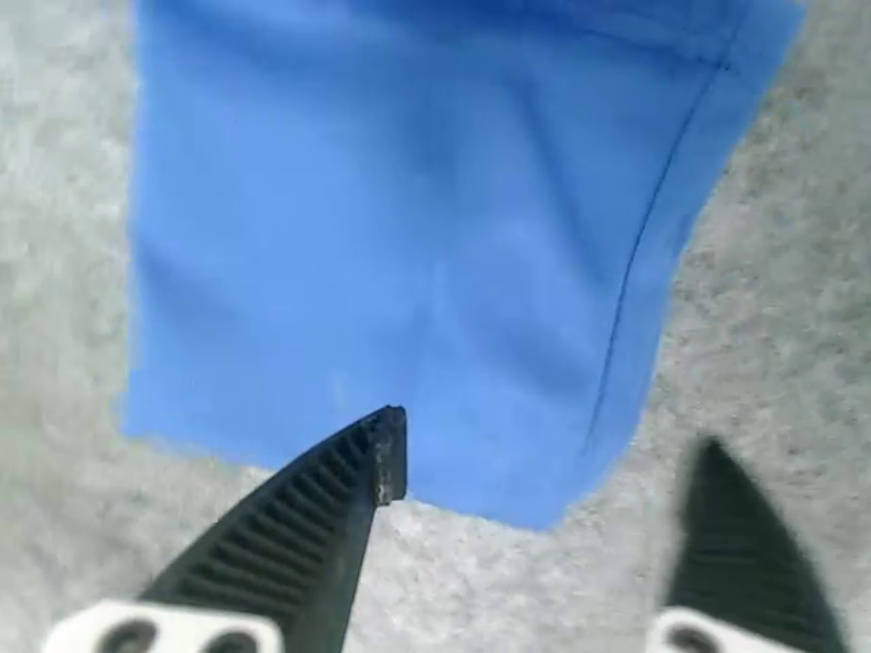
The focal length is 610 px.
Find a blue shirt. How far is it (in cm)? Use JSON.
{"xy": [410, 230], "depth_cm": 17.9}
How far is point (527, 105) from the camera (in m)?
0.165
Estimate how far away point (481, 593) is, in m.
0.231
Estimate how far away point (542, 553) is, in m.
0.222
